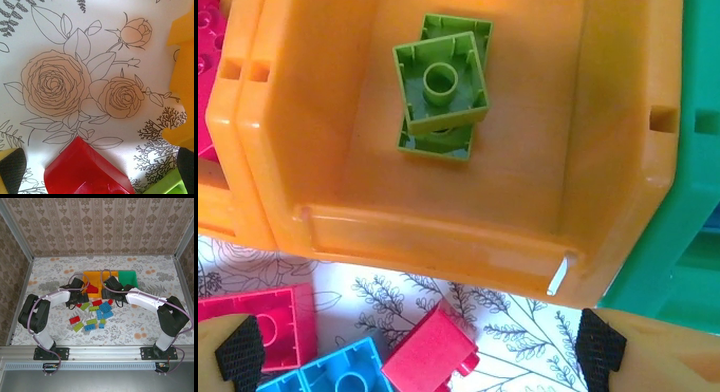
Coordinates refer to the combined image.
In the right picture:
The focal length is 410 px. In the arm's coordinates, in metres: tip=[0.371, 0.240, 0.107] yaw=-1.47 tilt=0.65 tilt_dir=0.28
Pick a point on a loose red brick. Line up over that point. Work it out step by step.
Loose red brick: at (432, 354)
Spot straight below the gripper: (445, 295)
Offset right in the image ~ -0.003 m
Offset up in the image ~ -0.018 m
Image right, in the arm's axes = (cos(yaw), sin(yaw)) = (cos(-1.47), sin(-1.47)) = (0.101, -0.995)
Image up, in the arm's axes = (-sin(yaw), cos(yaw)) = (0.995, 0.101)
Move = offset right * image right + offset up * image up = -0.003 * (0.101, -0.995) + (-0.018) * (0.995, 0.101) = (-0.018, 0.001) m
Goal = tip + move = (0.371, 0.240) + (-0.018, 0.001) = (0.353, 0.241) m
Length of the move = sqrt((-0.018)**2 + 0.001**2) = 0.018 m
Lined up to begin with (within 0.02 m)? 0.018 < 0.02, so yes
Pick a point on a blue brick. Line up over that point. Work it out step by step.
Blue brick: at (327, 391)
Spot straight below the gripper: (445, 295)
Offset right in the image ~ -0.047 m
Offset up in the image ~ -0.035 m
Image right, in the arm's axes = (cos(yaw), sin(yaw)) = (cos(-1.47), sin(-1.47)) = (0.101, -0.995)
Image up, in the arm's axes = (-sin(yaw), cos(yaw)) = (0.995, 0.101)
Move = offset right * image right + offset up * image up = -0.047 * (0.101, -0.995) + (-0.035) * (0.995, 0.101) = (-0.040, 0.043) m
Goal = tip + move = (0.371, 0.240) + (-0.040, 0.043) = (0.331, 0.283) m
Length of the move = sqrt((-0.040)**2 + 0.043**2) = 0.059 m
Lined up to begin with (within 0.02 m)? 0.059 >= 0.02, so no
